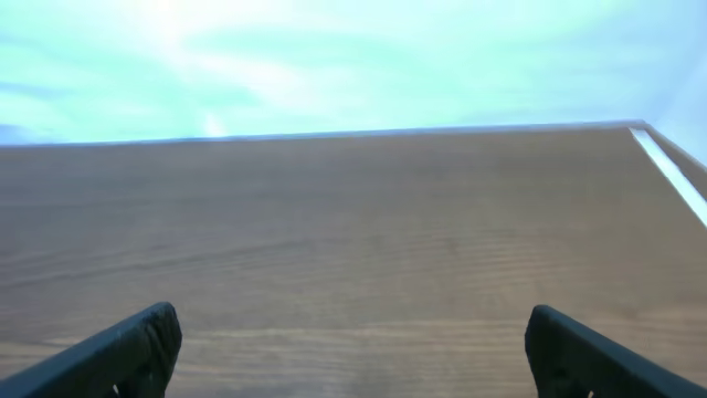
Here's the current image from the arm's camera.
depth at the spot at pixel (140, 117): 0.624 meters
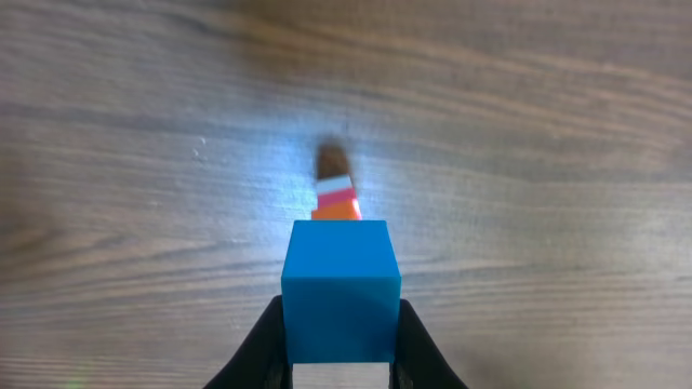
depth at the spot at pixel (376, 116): 0.254 meters
